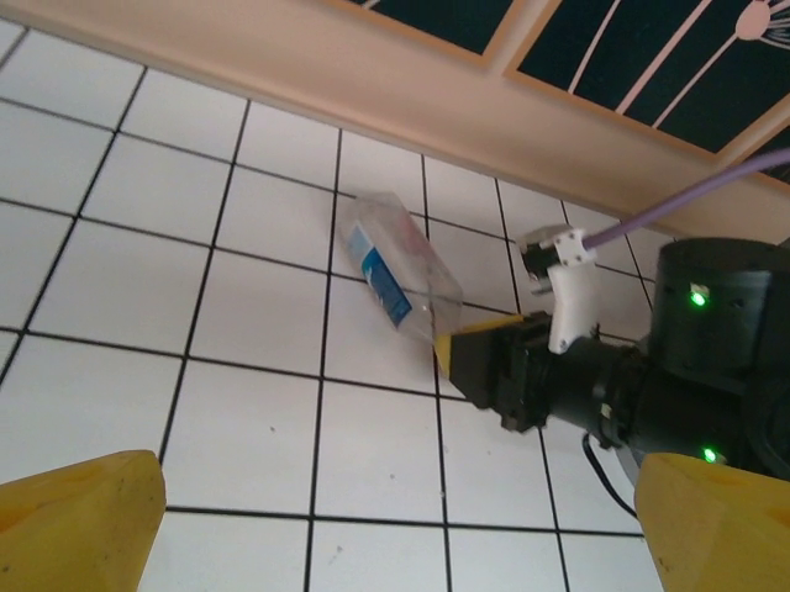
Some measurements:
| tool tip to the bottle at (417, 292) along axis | 30 centimeters |
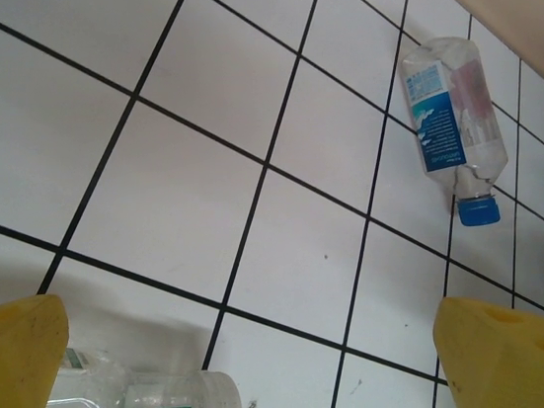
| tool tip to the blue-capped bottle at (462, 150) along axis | 23 centimeters |
